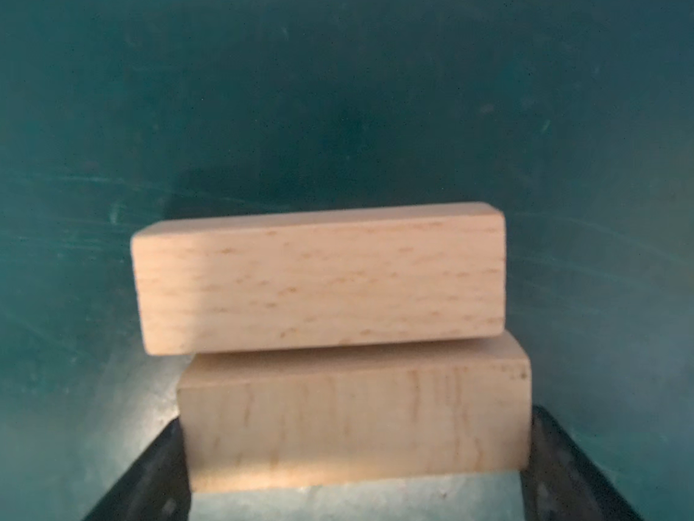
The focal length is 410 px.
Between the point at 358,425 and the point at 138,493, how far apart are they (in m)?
0.040

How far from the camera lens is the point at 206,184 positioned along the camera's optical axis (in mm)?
92

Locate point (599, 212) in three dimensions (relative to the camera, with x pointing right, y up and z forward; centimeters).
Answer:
(5.8, 1.1, 9.4)

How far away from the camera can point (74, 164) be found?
0.091m

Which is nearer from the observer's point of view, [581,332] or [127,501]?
[127,501]

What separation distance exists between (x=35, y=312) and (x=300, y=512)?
0.267 feet

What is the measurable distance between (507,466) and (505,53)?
0.079 m

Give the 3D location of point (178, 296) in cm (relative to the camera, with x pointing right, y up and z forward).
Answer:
(-3.3, -0.6, 8.2)

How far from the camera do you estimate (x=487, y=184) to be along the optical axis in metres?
0.092

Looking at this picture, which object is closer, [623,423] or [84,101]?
[84,101]

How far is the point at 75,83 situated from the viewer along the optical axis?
0.281 ft

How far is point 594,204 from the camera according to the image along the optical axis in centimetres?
9.4

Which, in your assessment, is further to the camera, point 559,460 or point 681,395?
point 681,395

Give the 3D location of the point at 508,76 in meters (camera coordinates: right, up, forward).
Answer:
(0.035, 0.038, 0.086)

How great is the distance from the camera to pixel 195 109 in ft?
0.286

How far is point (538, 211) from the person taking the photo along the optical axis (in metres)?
0.094

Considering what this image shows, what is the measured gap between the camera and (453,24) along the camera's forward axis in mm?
83

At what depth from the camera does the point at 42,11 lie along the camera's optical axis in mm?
82

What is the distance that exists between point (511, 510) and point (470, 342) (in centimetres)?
5.4

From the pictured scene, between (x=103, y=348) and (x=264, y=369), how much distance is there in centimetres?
4.7
